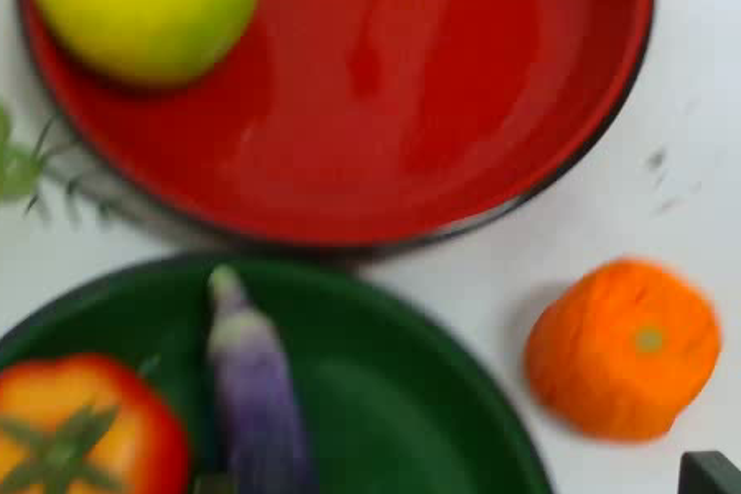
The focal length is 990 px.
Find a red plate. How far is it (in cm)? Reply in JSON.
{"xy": [379, 114], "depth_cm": 38.4}
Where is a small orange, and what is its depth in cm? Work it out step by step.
Pixel: (624, 349)
Edge pixels: (570, 420), (678, 277)
Span in pixels = √((678 − 570)² + (420 − 277)²) = 179 px
Actual span ≈ 5.9 cm
Depth = focal length × actual span ÷ span in pixels = 990 × 5.9 ÷ 179 = 32.6 cm
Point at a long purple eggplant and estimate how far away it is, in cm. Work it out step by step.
Pixel: (269, 452)
Edge pixels: (227, 447), (307, 436)
Span in pixels = √((307 − 227)² + (447 − 436)²) = 81 px
Actual span ≈ 2.7 cm
Depth = focal length × actual span ÷ span in pixels = 990 × 2.7 ÷ 81 = 33.0 cm
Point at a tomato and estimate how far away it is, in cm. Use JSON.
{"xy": [74, 453], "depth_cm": 30.1}
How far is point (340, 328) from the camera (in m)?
0.354
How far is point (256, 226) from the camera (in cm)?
34.9
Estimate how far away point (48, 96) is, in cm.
35.5
